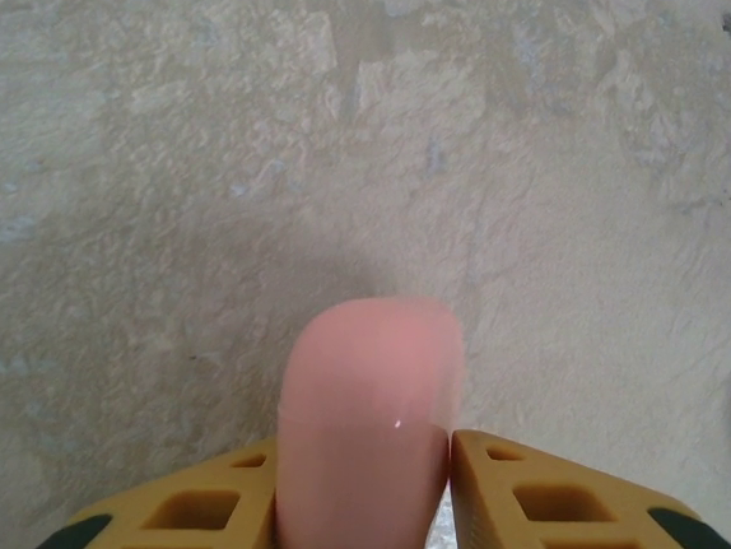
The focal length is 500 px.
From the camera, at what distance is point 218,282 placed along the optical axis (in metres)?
0.106

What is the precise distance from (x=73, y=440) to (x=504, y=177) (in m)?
0.125

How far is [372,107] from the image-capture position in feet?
0.427

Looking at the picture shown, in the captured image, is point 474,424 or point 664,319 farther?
point 664,319

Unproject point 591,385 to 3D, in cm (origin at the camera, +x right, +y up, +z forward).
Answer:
(6.8, -3.3, 14.8)

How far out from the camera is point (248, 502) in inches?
2.60

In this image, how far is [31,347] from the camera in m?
0.090

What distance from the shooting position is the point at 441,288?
0.130 m

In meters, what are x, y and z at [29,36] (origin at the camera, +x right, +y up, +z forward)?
(-0.067, 0.047, 0.098)

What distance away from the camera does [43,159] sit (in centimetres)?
9.6

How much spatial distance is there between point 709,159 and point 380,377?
0.196m

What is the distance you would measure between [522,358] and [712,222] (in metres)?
0.111

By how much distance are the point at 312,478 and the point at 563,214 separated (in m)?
0.122

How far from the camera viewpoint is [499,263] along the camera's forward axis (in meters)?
0.140

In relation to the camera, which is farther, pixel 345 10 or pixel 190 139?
pixel 345 10

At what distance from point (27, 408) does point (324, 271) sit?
6.3cm

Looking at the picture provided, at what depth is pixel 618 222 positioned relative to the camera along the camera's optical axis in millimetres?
165

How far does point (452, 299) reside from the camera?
0.431 ft

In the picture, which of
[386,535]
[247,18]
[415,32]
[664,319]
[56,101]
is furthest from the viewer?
[664,319]

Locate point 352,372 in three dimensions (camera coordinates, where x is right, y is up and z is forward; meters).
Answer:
(-0.002, -0.013, 0.064)

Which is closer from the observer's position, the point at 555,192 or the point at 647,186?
the point at 555,192

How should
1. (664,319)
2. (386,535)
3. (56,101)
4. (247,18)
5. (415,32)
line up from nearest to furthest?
(386,535) → (56,101) → (247,18) → (415,32) → (664,319)
